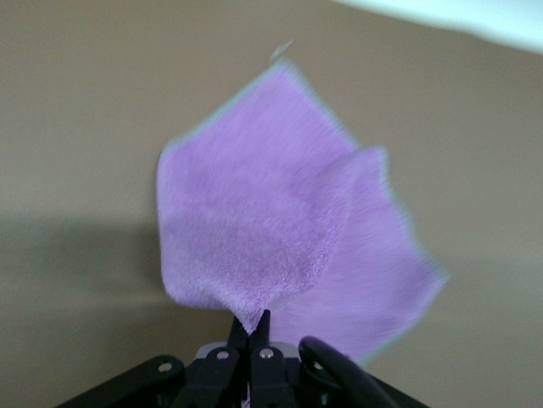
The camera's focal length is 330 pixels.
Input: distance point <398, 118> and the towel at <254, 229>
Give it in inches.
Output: 5.8
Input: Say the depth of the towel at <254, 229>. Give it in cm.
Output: 20.0
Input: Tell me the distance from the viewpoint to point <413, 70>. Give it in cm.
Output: 26.4
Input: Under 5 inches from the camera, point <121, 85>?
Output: no
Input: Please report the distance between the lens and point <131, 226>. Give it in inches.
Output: 8.1
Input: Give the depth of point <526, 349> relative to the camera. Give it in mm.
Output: 245
